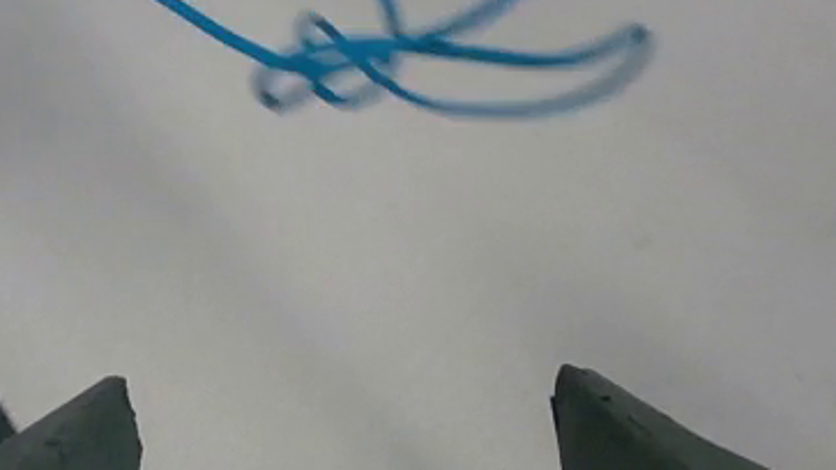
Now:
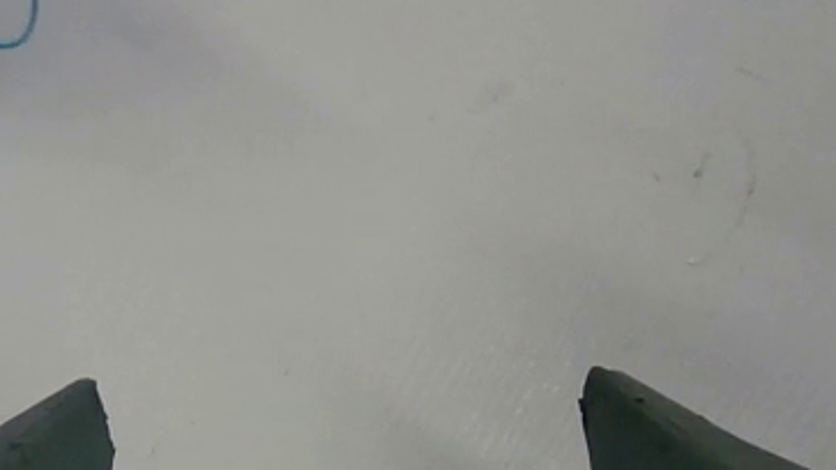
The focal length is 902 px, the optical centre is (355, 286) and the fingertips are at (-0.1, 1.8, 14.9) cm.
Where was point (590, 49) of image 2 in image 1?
[752, 222]
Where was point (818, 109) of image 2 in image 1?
out of view
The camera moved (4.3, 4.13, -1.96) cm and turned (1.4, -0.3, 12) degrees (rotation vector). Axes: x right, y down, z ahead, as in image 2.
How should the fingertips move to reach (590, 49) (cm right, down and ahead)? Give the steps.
In image 1: (752, 222)
Lens distortion: small
Without the rotation = (752, 222) rotated by (-1.4, 0.3, -12) degrees = (737, 162)
Shift in x = 737 - 590 = 147 px
Pixels from centre = 737 - 355 = 382 px
Depth = (focal length * move right - pixels from centre * move ahead) / shift = (902 * 4.3 - 382 * (-1.96)) / 147 = (3878.6 - (-748.72)) / 147 = 4627.32 / 147 = 31.5 cm
Right of the camera = (x - centre x) * depth / focal length = (590 - 355) * 31.5 / 902 = 8.2 cm
Down from the camera = (y - centre y) * depth / focal length = (49 - 286) * 31.5 / 902 = -8.3 cm
Offset = (right, down, depth) - fingertips = (8.2, -8.3, 31.5) - (-0.1, 1.8, 14.9) = (8.3, -10.1, 16.6) cm
If I closed now, would that point be between the fingertips? no
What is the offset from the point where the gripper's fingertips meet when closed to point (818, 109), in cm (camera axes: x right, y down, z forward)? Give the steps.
In image 1: out of view, so can't triangulate
Depth ≈ 27.3 cm
Right of the camera ≈ 14.2 cm
Down from the camera ≈ -5.4 cm
Offset = (right, down, depth) - fingertips = (14.2, -5.4, 27.3) - (-0.1, 1.8, 14.9) = (14.3, -7.2, 12.4) cm
If I closed now, would that point be between the fingertips? no
